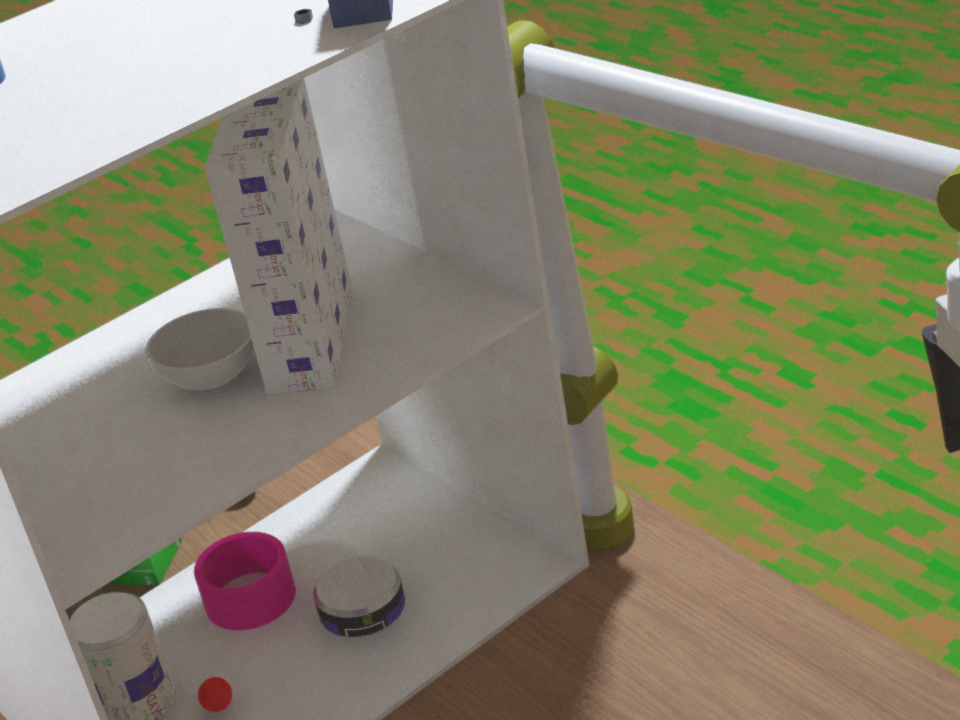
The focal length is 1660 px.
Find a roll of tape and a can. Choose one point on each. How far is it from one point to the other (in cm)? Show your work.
Roll of tape: at (249, 598), depth ≈ 159.4 cm
Can: at (359, 596), depth ≈ 157.6 cm
Difference in the image plane ≈ 10.7 cm
Depth difference = 159.4 - 157.6 = 1.8 cm
Total distance = sqrt(difference in the image plane^2 + depth difference^2) = sqrt(10.7^2 + 1.8^2) = 10.9 cm
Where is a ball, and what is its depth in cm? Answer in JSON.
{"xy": [215, 694], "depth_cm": 150.8}
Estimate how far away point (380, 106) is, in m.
1.502
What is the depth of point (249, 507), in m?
1.785
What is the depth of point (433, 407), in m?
1.702
